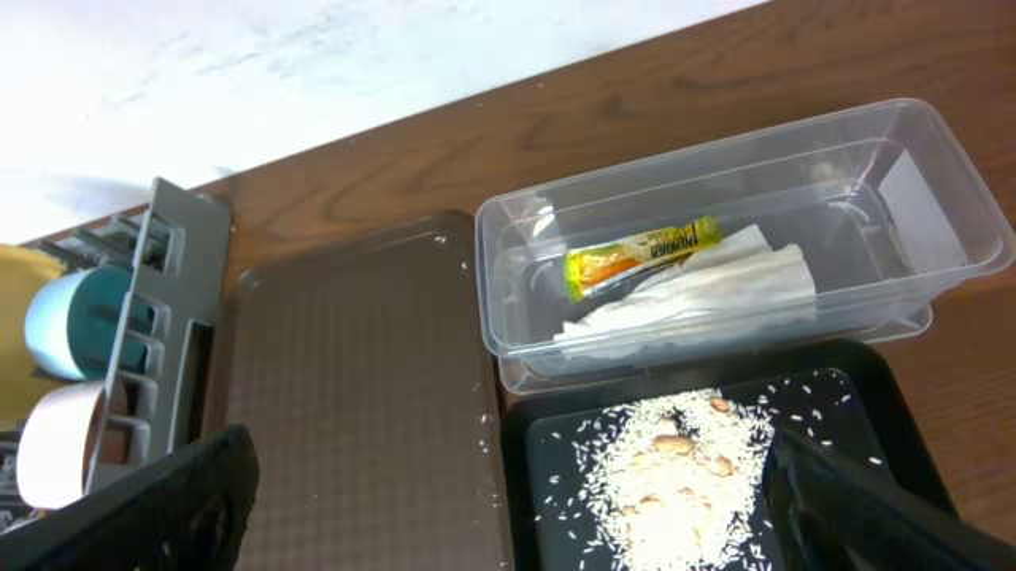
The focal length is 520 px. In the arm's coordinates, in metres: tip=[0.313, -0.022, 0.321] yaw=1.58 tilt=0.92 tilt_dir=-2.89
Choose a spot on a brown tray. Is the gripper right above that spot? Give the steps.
Brown tray: pixel (354, 381)
Spot straight below the gripper: (639, 520)
Error right in the image: about -0.251 m
Error up in the image: about 0.119 m
Image right, in the arm's axes = (cos(yaw), sin(yaw)) = (cos(1.58), sin(1.58)) = (-0.009, 1.000)
Image up, in the arm's axes = (-sin(yaw), cos(yaw)) = (-1.000, -0.009)
Move = error right * image right + error up * image up = -0.251 * (-0.009, 1.000) + 0.119 * (-1.000, -0.009) = (-0.117, -0.252) m
Goal = tip + move = (0.313, -0.022) + (-0.117, -0.252) = (0.196, -0.274) m
Length of the move = sqrt((-0.117)^2 + (-0.252)^2) = 0.278 m
Lined up (within 0.02 m)? 0.278 >= 0.02, so no
